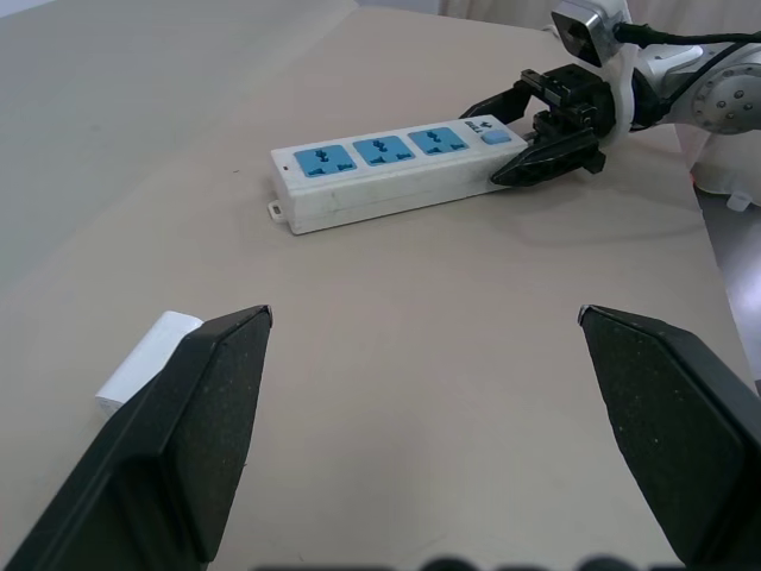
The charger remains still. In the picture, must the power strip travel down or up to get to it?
down
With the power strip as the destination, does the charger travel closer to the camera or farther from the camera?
farther
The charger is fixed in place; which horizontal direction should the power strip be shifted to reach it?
left
